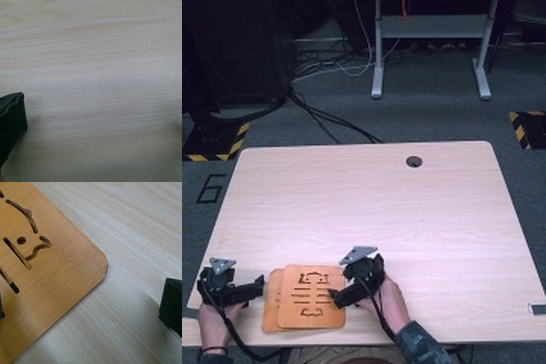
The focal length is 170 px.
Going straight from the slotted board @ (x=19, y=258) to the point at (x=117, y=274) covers 6.7 cm.
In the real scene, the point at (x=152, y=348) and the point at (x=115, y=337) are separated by 2.0 cm, point to point.
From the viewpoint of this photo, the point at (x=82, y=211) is 13.9 cm away.
